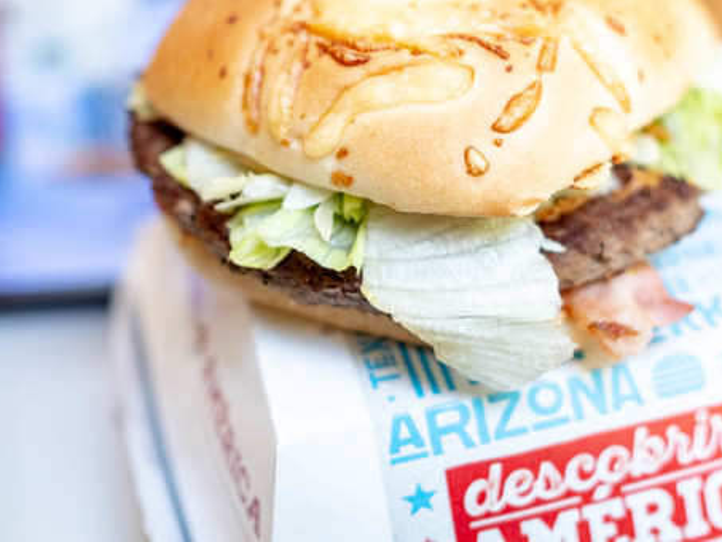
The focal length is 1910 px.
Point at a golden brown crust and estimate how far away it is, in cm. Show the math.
Position in the image: (431, 58)
Opposite edges: (149, 67), (708, 48)
Size in pixels = sqrt((708 - 149)**2 + (67 - 48)**2) = 559 px
Physical size ~ 10.9 cm
Depth = focal length * physical size / size in pixels = 1910 * 10.9 / 559 = 37.2 cm
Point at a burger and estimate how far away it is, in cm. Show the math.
Position in the image: (440, 134)
Opposite edges: (134, 101), (718, 163)
Size in pixels = sqrt((718 - 134)**2 + (163 - 101)**2) = 587 px
Physical size ~ 11.4 cm
Depth = focal length * physical size / size in pixels = 1910 * 11.4 / 587 = 37.1 cm
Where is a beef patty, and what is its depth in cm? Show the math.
Position in the image: (565, 223)
Opposite edges: (158, 204), (689, 228)
Size in pixels = sqrt((689 - 158)**2 + (228 - 204)**2) = 532 px
Physical size ~ 10.5 cm
Depth = focal length * physical size / size in pixels = 1910 * 10.5 / 532 = 37.7 cm
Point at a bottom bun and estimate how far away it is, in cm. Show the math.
Position in the image: (279, 297)
Opposite edges: (168, 227), (419, 341)
Size in pixels = sqrt((419 - 168)**2 + (341 - 227)**2) = 276 px
Physical size ~ 5.4 cm
Depth = focal length * physical size / size in pixels = 1910 * 5.4 / 276 = 37.4 cm
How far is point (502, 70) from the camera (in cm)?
36.2
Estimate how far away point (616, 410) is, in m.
0.36
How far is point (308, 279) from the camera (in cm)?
36.5
